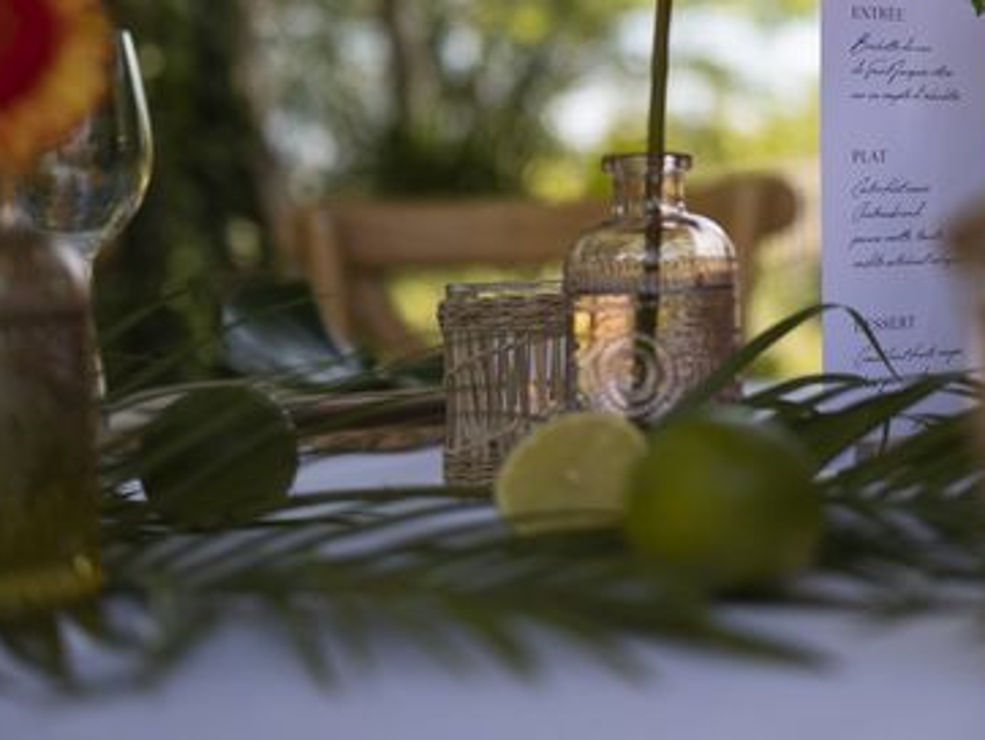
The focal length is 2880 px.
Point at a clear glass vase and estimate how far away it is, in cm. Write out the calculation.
Location: (648, 292)
Edges: (640, 417), (659, 156)
Size in the image = sqrt((659 - 640)^2 + (417 - 156)^2) = 262 px
Physical size: about 9.9 cm
Depth = focal length * physical size / size in the image = 2880 * 9.9 / 262 = 108.8 cm
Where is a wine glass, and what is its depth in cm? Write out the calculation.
Location: (93, 167)
Edges: (63, 240), (131, 39)
Size in the image = sqrt((131 - 63)^2 + (240 - 39)^2) = 212 px
Physical size: about 8.9 cm
Depth = focal length * physical size / size in the image = 2880 * 8.9 / 212 = 120.9 cm
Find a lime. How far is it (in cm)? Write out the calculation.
Location: (725, 501)
Edges: (635, 482), (820, 520)
Size in the image = sqrt((820 - 635)^2 + (520 - 482)^2) = 189 px
Physical size: about 5.5 cm
Depth = focal length * physical size / size in the image = 2880 * 5.5 / 189 = 83.8 cm
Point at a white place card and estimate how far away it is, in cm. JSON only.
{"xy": [910, 148], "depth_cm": 121.0}
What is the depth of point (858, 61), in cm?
119.3
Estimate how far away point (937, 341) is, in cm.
122.9
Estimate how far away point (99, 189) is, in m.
1.21
